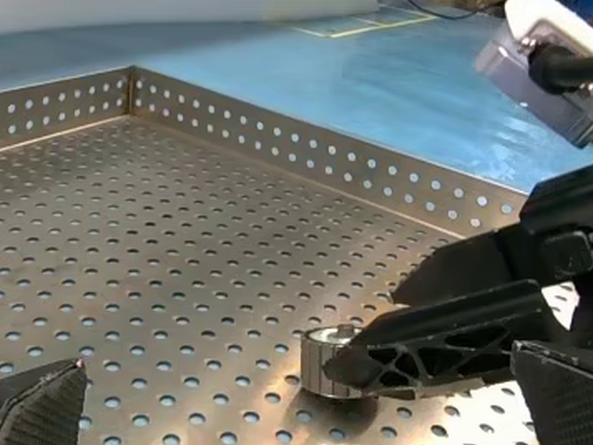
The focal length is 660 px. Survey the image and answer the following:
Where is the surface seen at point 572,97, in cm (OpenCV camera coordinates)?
(6.7, -3.0, 16.9)

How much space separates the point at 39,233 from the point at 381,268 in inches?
7.40

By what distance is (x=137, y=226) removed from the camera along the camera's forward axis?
1.184 feet

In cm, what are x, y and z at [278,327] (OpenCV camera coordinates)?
(-0.8, 4.9, 29.7)

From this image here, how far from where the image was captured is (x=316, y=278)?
0.346m

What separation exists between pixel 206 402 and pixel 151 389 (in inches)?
0.87

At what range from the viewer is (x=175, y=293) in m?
0.308

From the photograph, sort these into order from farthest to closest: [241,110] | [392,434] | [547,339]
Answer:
[241,110] → [392,434] → [547,339]

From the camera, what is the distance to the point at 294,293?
1.073ft

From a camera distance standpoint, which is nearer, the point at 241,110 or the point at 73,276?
the point at 73,276

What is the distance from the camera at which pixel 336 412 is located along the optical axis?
0.253 metres

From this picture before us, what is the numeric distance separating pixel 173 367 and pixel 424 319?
4.10 inches

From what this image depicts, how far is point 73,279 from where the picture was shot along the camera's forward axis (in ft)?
0.994

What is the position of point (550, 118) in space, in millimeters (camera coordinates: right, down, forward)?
(65, -26, 178)

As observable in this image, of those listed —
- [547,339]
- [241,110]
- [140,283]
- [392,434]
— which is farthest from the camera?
[241,110]

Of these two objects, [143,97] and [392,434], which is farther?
[143,97]

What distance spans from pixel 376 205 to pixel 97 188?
0.184 m

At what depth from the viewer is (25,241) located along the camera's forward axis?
0.327 m

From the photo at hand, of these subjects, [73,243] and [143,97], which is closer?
[73,243]

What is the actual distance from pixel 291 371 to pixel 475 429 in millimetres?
76

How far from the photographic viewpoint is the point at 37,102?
445 mm

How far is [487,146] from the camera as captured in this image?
1.982 ft

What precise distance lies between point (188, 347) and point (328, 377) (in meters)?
0.063
